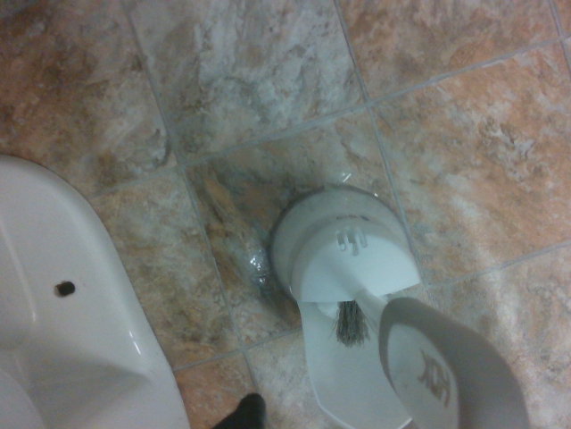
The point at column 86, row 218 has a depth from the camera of 524 millimeters.
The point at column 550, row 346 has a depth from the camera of 533 millimeters.
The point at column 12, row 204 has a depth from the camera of 516 millimeters.
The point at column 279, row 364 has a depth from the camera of 543 millimeters.
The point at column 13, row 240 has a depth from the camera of 519 millimeters.
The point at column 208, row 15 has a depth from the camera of 516 millimeters.
